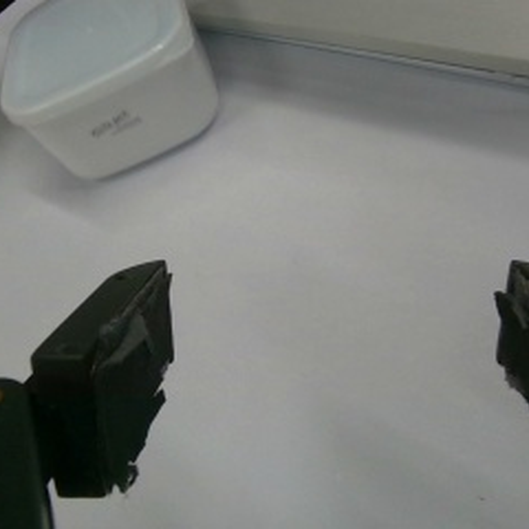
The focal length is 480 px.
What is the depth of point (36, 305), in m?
0.26
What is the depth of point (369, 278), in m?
0.21
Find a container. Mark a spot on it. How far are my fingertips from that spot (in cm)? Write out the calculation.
Where the fingertips would meet: pixel (332, 292), depth ≈ 11.2 cm
Container: pixel (109, 84), depth ≈ 25.9 cm
Ahead = object depth - fingertip depth = 25.9 - 11.2 = 14.7 cm
Right of the fingertips ≈ -11.0 cm
Down from the fingertips ≈ -10.4 cm
Total distance = √(ahead² + right² + down²) = √(14.7² + (-11.0)² + (-10.4)²) = 21.1 cm
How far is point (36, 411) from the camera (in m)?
0.07
